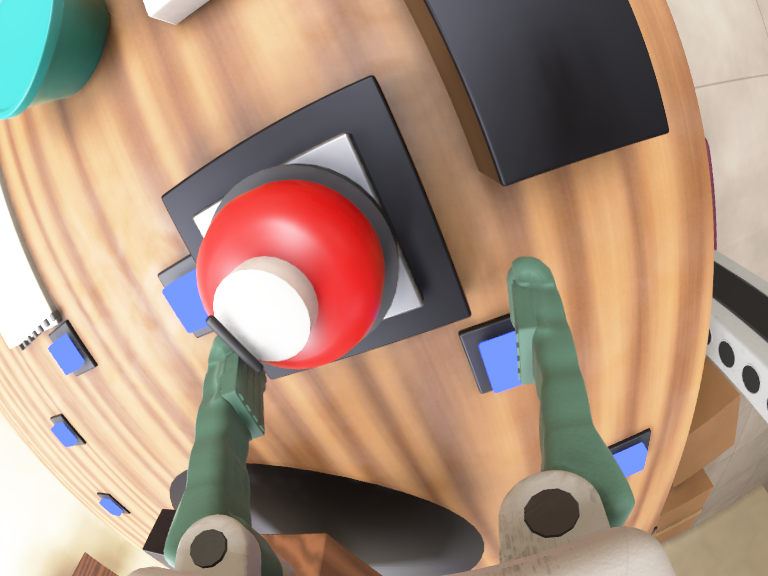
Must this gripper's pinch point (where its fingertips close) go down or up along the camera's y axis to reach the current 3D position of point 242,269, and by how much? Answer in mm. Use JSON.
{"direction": "up", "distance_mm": 20}

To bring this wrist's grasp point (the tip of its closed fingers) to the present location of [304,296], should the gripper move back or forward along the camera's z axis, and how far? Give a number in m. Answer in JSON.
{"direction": "back", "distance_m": 0.022}

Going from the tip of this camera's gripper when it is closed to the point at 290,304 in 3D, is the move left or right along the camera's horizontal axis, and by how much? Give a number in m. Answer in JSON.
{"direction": "left", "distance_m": 0.027}

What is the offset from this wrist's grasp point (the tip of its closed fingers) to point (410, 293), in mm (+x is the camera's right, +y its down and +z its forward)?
(15, -12, 35)

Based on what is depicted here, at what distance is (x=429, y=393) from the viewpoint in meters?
0.24

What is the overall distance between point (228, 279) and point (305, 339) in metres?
0.03

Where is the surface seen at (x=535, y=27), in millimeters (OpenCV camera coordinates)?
(58, -101, 103)

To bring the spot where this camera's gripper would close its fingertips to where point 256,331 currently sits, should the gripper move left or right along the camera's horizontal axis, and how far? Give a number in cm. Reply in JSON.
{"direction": "left", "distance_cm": 3.9}

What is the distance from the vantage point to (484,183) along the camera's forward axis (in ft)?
0.59

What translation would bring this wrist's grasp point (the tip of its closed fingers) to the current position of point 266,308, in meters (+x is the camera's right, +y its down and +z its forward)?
(-0.034, -0.008, -0.027)

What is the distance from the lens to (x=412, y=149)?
17.5cm

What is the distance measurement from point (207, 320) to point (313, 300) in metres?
0.04

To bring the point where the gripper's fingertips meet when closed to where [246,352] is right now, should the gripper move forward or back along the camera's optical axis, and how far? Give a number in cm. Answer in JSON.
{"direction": "back", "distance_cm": 2.4}

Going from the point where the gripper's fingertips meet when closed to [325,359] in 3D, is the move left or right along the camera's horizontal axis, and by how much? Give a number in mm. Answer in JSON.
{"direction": "left", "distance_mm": 21}

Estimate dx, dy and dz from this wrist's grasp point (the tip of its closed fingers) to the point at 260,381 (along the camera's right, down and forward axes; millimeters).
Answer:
(-46, 23, -3)

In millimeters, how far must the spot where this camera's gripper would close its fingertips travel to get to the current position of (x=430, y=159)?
95

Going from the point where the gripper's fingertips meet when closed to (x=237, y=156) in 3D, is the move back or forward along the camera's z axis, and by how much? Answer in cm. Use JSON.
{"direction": "forward", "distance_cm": 1.9}

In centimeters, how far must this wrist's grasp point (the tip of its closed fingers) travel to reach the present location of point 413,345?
9.6

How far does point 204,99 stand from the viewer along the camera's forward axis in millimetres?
166

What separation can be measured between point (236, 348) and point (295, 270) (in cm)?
3.3
